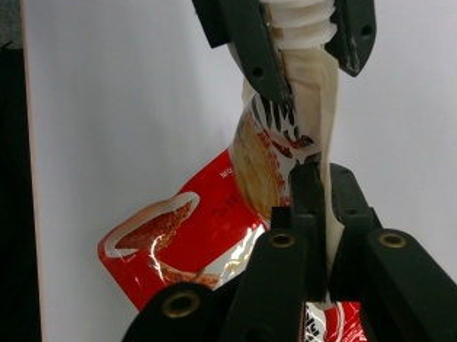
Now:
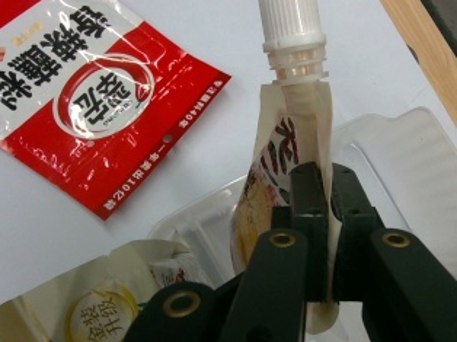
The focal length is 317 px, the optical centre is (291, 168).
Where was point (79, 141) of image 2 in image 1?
out of view
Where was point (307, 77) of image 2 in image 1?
moved
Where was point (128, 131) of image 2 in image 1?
out of view
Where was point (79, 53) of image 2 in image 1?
hidden
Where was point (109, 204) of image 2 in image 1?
out of view
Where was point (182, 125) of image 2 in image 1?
out of view
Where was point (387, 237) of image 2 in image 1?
on the gripper
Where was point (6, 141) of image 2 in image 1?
out of view
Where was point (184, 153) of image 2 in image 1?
out of view
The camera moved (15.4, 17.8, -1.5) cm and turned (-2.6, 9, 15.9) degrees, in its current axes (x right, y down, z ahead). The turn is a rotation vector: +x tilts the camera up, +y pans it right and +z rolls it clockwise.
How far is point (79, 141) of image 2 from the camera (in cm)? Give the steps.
Match in image 1: out of view, so can't triangulate
Depth ≈ 24.9 cm
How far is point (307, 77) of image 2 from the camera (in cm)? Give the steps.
Match in image 1: it moved, so can't triangulate
Depth ≈ 9.0 cm
